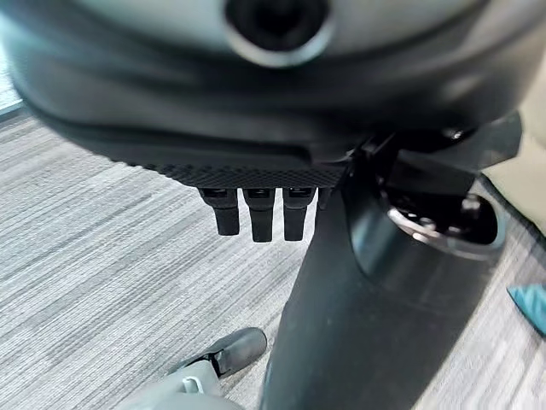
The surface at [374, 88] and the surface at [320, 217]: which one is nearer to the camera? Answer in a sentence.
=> Checking the surface at [374, 88] against the surface at [320, 217], the one with less depth is the surface at [374, 88].
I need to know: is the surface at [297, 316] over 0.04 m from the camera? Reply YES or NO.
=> YES
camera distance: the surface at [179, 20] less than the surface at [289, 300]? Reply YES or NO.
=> YES
